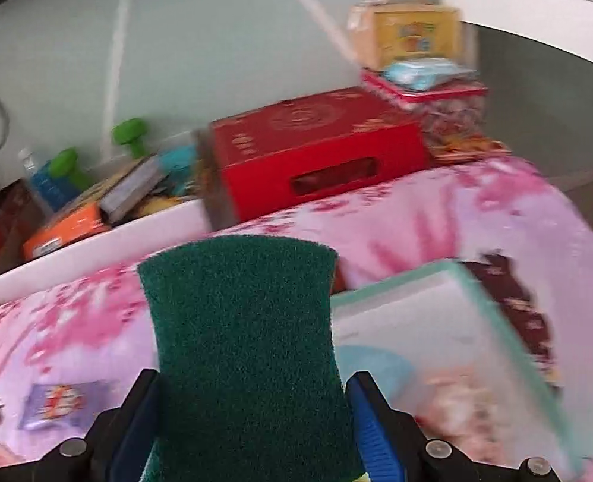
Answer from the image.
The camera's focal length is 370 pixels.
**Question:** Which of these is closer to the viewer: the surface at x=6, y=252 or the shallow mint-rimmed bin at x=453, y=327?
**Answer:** The shallow mint-rimmed bin at x=453, y=327

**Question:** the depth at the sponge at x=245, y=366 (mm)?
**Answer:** 105 millimeters

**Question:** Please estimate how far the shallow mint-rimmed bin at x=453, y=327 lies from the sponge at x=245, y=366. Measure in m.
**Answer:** 0.251 meters

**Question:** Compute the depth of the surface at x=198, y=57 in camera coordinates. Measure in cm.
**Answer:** 63.9 centimeters

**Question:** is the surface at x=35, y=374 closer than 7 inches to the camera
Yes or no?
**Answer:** No

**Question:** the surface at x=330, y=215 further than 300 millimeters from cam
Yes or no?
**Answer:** Yes

